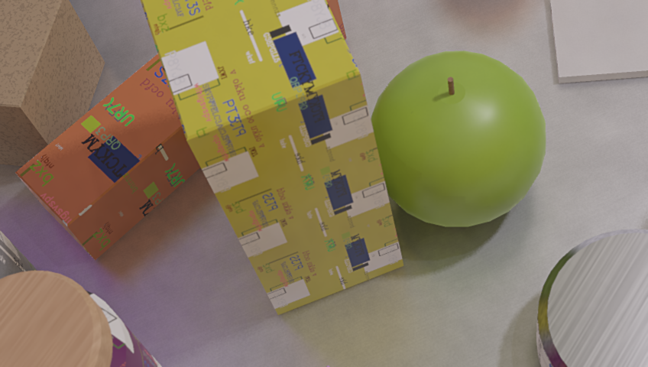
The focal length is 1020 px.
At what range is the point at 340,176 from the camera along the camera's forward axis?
0.41m

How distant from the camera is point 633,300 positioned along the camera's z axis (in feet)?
1.40

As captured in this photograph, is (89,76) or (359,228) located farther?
(89,76)

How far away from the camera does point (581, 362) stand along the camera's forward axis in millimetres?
417

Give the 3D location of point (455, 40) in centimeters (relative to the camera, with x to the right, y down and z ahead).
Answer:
(7.1, -7.7, 55.2)

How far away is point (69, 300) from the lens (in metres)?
0.35

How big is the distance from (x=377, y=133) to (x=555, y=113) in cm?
11.1

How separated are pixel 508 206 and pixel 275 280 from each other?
11.0 cm

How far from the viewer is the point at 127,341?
36.0 cm

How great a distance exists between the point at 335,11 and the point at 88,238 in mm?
174

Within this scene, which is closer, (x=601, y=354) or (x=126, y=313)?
(x=601, y=354)

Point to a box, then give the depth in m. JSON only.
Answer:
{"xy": [281, 139], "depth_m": 0.372}

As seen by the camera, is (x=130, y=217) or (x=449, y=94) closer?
(x=449, y=94)

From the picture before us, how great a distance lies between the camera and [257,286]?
0.50m

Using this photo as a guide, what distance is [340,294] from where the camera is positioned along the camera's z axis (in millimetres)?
489

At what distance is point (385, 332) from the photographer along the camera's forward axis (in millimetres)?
475

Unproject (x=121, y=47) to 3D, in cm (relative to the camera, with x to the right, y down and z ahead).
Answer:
(-11.7, -7.9, 58.9)

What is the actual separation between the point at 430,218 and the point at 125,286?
0.16 metres
